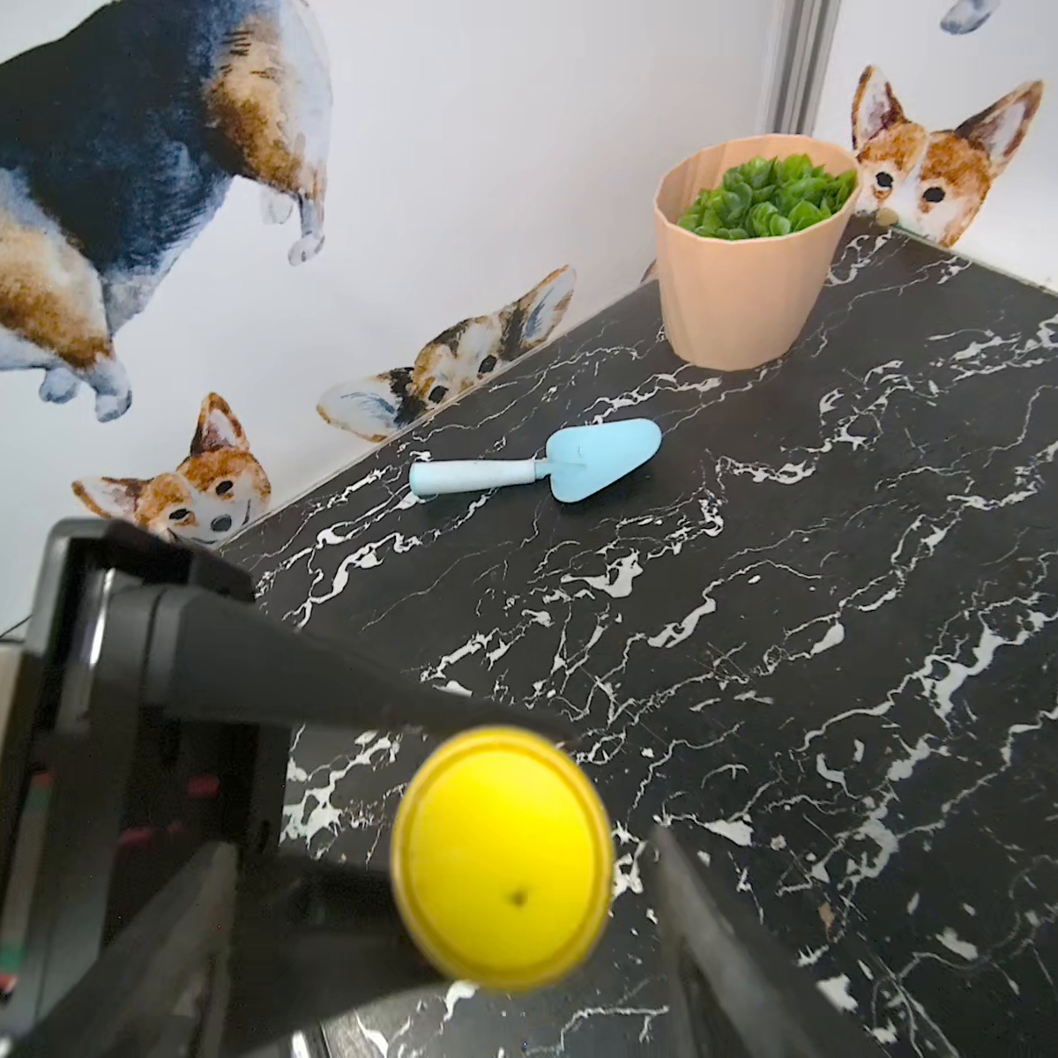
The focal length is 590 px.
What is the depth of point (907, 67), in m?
0.50
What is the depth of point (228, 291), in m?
0.45
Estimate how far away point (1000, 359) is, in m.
0.44
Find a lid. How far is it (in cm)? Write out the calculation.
Location: (502, 856)
Edge pixels: (390, 854), (614, 864)
Apparent size = √((614 - 390)² + (864 - 854)²) = 224 px
Actual size ≈ 3.3 cm
Depth = focal length · actual size / apparent size = 590 · 3.3 / 224 = 8.7 cm
